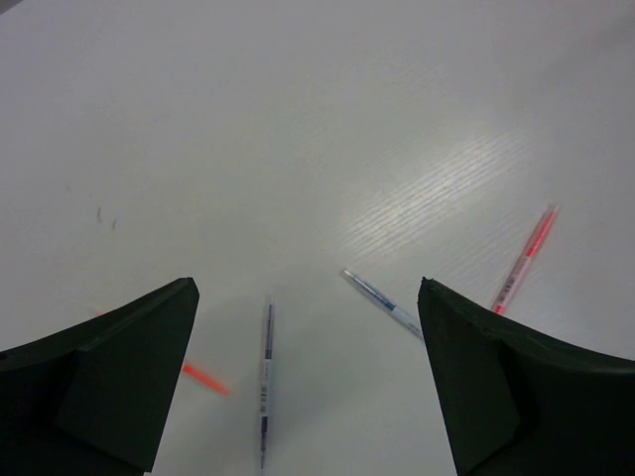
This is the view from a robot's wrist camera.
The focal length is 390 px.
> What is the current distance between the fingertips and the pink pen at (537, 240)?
0.266 m
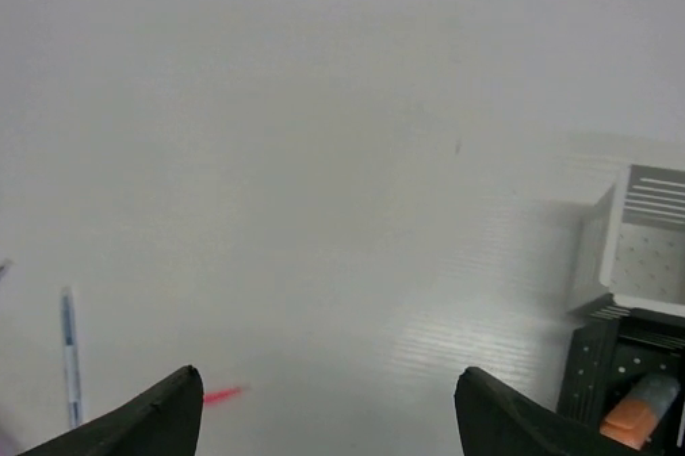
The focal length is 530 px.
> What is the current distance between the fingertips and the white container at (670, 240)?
0.340 m
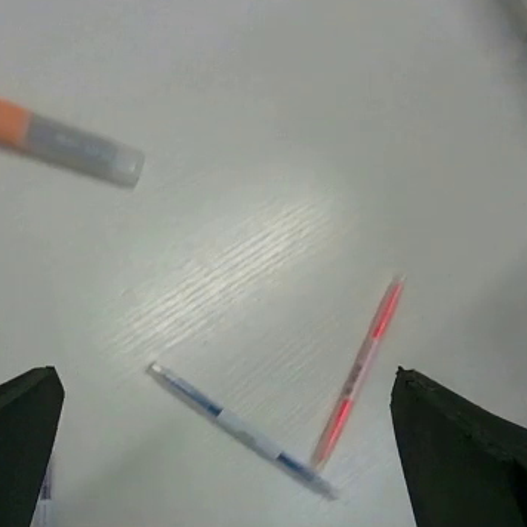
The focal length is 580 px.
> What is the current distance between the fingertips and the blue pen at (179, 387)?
0.226 m
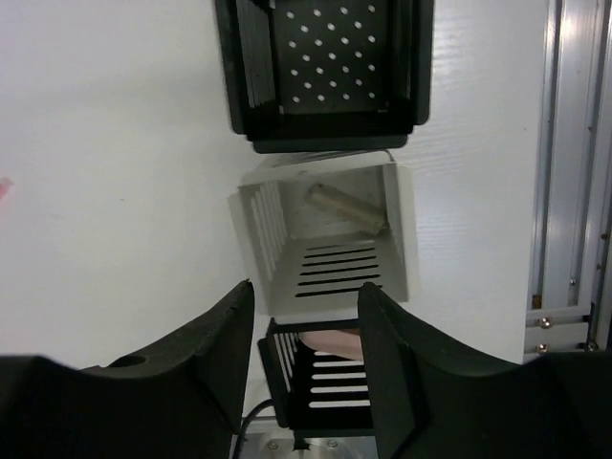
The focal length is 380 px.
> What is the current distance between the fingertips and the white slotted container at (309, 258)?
0.113 m
